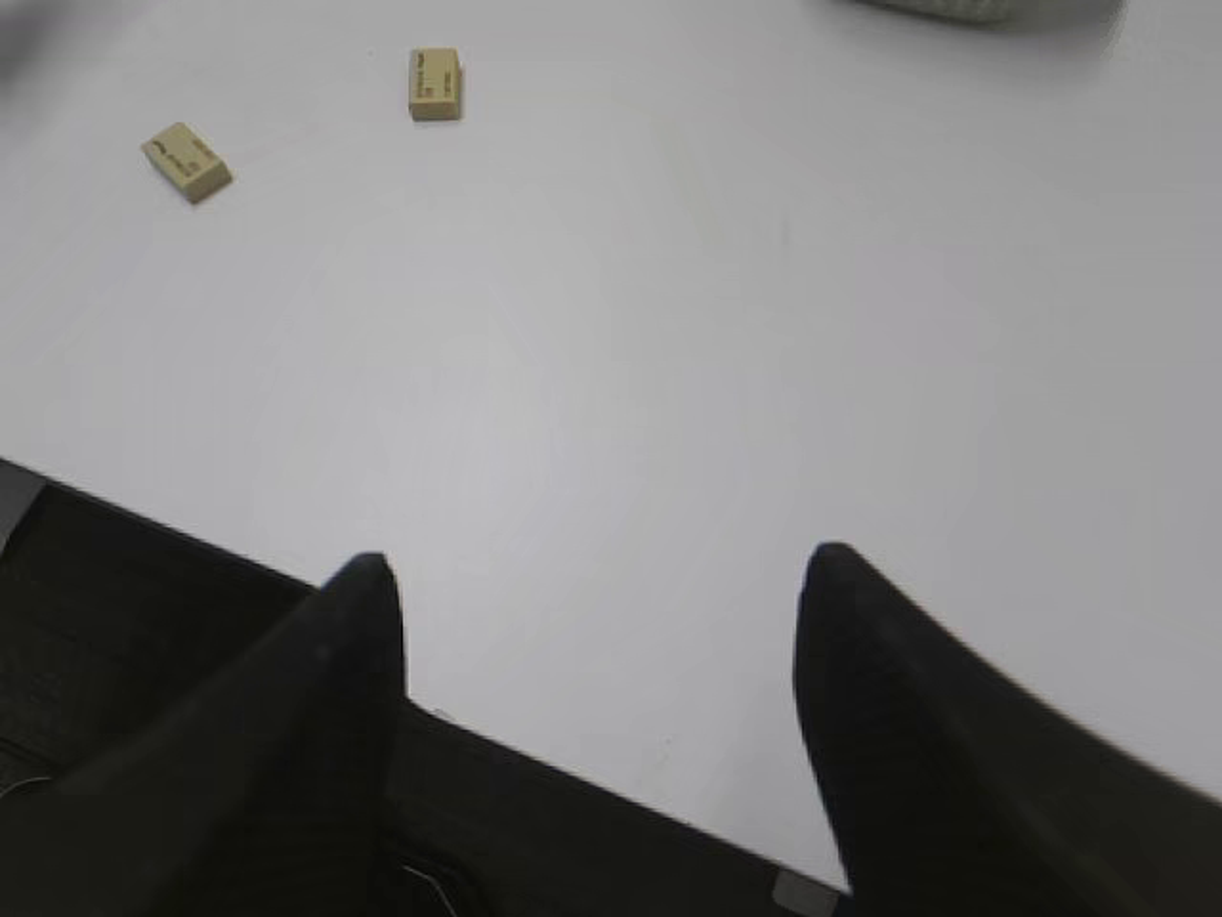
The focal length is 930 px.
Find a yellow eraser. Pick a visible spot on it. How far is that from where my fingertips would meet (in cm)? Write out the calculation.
Where the fingertips would meet: at (605, 619), depth ≈ 12.1 cm
Yellow eraser: at (176, 151), depth ≈ 40.0 cm
Forward = object depth - fingertip depth = 40.0 - 12.1 = 27.9 cm
Right of the fingertips ≈ -18.4 cm
Down from the fingertips ≈ -14.0 cm
Straight-line distance = √(forward² + right² + down²) = √(27.9² + (-18.4)² + (-14.0)²) = 36.2 cm
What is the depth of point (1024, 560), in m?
0.336
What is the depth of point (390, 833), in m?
0.952
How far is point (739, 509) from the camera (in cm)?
34.4
